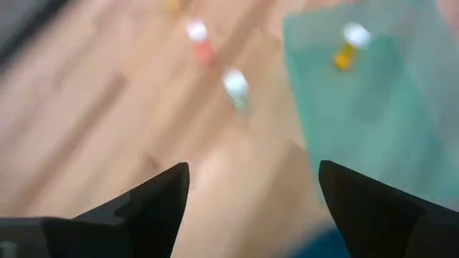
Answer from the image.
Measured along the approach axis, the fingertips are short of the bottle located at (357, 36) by 0.213 metres.
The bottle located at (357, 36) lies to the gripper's right.
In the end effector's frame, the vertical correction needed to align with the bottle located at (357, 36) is 0.069 metres up.
